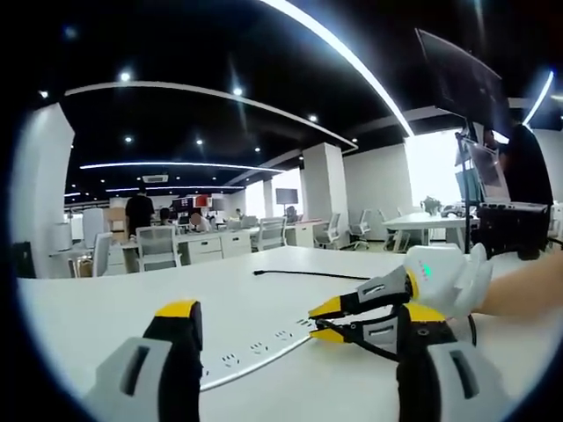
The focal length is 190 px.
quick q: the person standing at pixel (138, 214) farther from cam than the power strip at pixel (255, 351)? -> Yes
